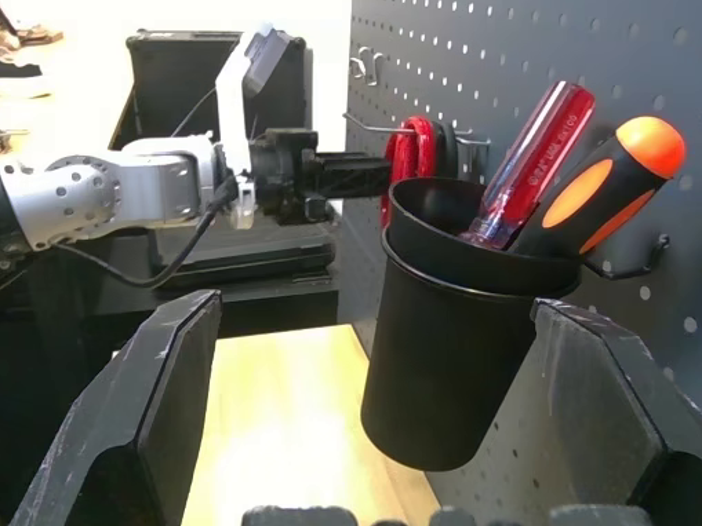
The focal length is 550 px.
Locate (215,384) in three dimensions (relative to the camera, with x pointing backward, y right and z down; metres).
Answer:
(-0.591, -0.148, 0.133)

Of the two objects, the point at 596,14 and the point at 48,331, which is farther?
the point at 48,331

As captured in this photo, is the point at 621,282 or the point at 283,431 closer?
the point at 621,282

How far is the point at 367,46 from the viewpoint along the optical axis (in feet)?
1.845

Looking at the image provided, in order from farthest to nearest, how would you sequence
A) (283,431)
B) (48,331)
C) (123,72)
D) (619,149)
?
(123,72) > (48,331) > (283,431) > (619,149)

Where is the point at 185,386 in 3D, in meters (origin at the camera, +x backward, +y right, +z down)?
(-0.098, -0.030, 0.022)

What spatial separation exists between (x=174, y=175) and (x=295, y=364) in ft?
1.119

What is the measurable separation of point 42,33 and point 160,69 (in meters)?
0.460

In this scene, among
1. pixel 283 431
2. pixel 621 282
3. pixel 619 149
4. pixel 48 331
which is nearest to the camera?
pixel 619 149

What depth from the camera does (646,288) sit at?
23.7cm

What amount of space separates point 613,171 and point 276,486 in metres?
0.403

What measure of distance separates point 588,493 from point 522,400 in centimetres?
25.4

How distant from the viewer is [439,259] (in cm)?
20.5

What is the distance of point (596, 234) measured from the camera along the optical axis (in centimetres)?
19.2

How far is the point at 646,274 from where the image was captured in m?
0.236

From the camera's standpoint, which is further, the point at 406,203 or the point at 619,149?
the point at 406,203

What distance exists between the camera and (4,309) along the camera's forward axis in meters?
0.808

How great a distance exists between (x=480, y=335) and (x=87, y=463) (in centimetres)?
16.5

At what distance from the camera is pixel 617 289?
0.829ft

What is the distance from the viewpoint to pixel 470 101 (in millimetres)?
367

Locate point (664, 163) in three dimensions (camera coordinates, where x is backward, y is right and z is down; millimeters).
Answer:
(-172, 96, -31)

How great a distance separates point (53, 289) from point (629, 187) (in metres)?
0.673

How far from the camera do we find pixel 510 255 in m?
0.193
